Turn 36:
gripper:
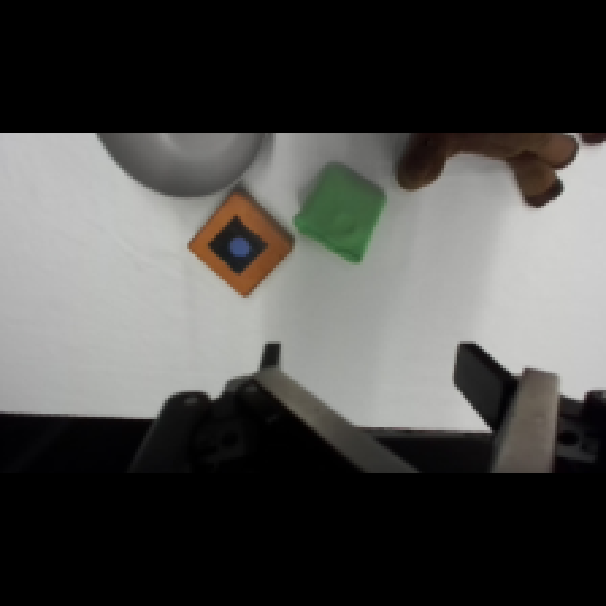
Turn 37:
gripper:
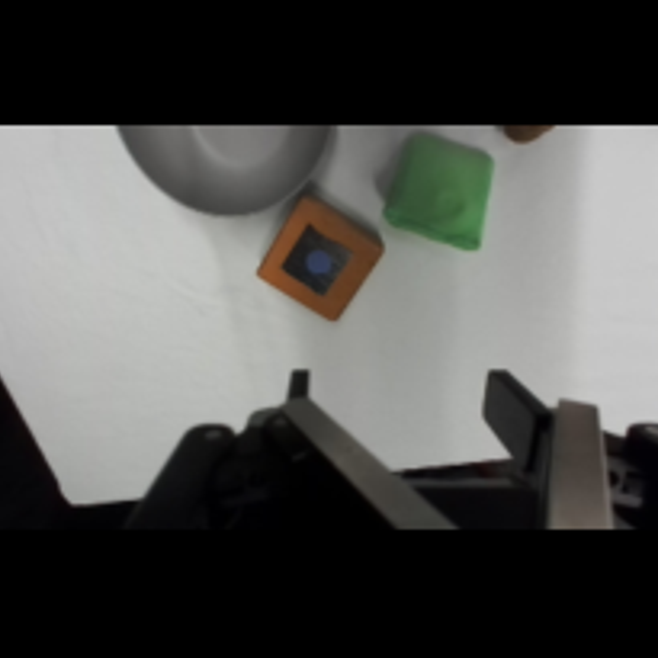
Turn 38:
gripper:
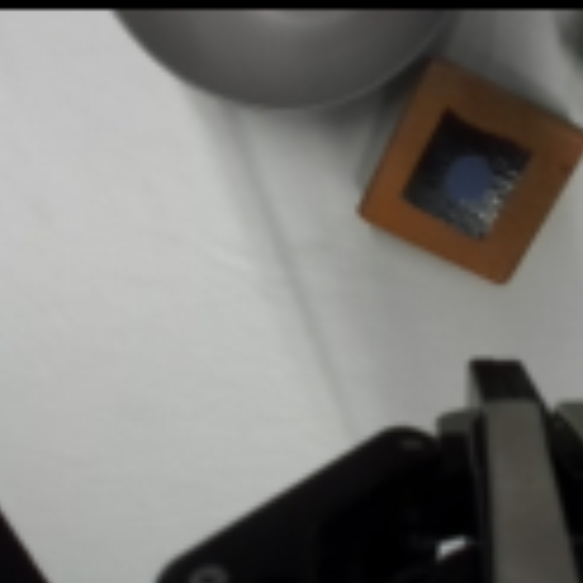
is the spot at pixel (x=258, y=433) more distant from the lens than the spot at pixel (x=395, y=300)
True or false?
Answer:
true
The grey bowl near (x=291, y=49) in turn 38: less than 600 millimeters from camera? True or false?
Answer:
true
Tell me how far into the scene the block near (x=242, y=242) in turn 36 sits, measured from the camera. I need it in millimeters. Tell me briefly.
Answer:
379 millimeters.
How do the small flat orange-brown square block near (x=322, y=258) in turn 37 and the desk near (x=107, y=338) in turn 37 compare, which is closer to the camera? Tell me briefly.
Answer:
The small flat orange-brown square block is in front.
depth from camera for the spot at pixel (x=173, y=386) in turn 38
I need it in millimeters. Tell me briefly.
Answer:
It's 414 millimeters away.
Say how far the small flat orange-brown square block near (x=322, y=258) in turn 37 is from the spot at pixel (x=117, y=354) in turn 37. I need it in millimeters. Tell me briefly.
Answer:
Estimated: 275 millimeters.
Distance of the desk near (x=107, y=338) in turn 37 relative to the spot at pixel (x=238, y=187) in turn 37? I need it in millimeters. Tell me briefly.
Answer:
Around 240 millimeters, point to point.
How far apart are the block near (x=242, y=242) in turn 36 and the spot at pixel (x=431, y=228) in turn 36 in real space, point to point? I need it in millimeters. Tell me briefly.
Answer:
Straight line: 229 millimeters.
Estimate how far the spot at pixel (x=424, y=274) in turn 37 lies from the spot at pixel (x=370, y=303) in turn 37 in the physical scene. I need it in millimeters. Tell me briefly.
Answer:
My estimate is 63 millimeters.
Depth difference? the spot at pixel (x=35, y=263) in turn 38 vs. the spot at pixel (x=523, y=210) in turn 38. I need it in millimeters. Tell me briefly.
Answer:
121 millimeters, approximately.
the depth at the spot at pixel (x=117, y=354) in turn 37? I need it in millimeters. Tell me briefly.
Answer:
Depth: 451 millimeters.
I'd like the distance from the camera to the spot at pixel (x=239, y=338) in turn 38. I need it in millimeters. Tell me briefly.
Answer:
About 390 millimeters from the camera.
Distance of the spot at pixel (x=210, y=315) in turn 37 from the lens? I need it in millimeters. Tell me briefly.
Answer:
428 millimeters from the camera.
